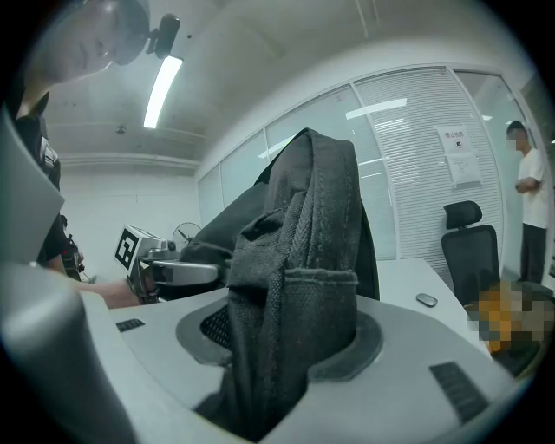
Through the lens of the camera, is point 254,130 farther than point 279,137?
Yes

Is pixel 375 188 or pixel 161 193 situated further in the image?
pixel 161 193

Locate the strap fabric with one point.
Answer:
(295, 321)

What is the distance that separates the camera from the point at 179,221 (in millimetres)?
2312

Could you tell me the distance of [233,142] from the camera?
1.761 metres

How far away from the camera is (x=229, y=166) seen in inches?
74.13

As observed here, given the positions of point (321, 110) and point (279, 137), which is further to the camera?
point (279, 137)

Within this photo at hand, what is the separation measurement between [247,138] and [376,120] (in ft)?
4.929

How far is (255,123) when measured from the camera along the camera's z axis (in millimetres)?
1490

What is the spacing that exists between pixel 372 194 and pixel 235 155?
181.0cm

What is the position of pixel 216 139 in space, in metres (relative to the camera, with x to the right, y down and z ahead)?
(-1.132, -1.485, 2.048)

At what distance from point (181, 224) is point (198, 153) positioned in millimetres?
1616

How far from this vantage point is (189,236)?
2.235 m

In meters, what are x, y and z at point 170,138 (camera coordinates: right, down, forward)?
(-2.371, -1.802, 2.112)

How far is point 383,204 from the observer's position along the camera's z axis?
32.82 inches

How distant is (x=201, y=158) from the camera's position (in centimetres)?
240.9

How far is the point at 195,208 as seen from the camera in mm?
2566

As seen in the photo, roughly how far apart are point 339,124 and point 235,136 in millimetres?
1484
